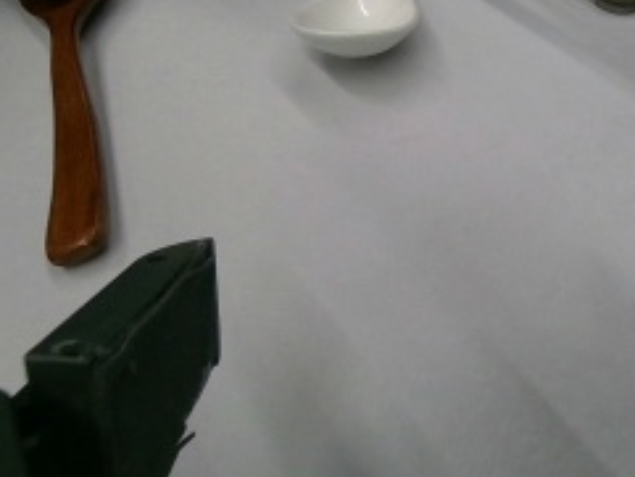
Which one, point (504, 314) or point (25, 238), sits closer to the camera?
point (504, 314)

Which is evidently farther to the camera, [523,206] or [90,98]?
[90,98]

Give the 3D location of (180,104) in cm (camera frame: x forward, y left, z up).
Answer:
(19.8, 4.5, 4.5)

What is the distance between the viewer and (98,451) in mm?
64

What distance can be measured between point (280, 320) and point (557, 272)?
2.73 inches

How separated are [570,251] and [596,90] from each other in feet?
0.22

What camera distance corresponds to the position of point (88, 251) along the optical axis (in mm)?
160

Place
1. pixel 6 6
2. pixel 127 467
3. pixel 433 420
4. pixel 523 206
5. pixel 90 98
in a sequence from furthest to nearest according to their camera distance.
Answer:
pixel 6 6 → pixel 90 98 → pixel 523 206 → pixel 433 420 → pixel 127 467

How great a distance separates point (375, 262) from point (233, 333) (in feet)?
0.13

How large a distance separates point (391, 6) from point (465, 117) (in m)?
0.05

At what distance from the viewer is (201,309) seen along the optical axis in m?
0.09

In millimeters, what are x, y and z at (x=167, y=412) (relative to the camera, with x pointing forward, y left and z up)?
(76, 19, -22)

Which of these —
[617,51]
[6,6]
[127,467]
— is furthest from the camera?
[6,6]

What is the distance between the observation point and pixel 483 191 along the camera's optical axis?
0.16 meters

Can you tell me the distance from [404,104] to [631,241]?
81 millimetres

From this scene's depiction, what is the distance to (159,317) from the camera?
7.4cm

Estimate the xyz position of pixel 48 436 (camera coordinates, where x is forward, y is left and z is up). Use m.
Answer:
(0.065, 0.028, -0.021)

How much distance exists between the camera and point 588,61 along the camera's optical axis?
183mm

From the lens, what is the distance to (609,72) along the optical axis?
17.9 cm

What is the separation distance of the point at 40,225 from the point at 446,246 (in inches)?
4.54

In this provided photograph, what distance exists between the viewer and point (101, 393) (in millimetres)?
62

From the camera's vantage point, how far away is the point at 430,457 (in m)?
0.12
